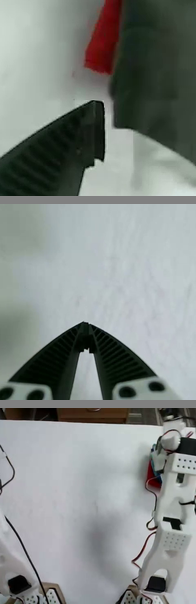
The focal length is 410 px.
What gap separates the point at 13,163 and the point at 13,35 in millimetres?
150

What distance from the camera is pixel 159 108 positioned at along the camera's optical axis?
6.71 inches

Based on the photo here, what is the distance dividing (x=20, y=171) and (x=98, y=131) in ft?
0.113

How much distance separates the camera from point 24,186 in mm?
98

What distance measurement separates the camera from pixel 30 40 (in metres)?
0.243

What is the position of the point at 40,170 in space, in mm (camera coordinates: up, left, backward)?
(-17, 14, -103)

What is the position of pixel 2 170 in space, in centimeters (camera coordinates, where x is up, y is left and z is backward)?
(-1.7, 2.3, -10.2)

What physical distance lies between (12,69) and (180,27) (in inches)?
4.50

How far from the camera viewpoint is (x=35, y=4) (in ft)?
0.790

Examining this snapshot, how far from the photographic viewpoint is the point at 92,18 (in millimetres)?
243

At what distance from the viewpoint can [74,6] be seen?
242 mm

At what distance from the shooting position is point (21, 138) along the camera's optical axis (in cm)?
25.0

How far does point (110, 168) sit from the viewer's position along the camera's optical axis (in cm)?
25.5

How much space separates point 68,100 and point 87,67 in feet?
0.073

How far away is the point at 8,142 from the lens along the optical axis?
0.820ft

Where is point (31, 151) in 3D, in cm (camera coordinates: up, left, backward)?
(-1.4, 1.7, -10.9)
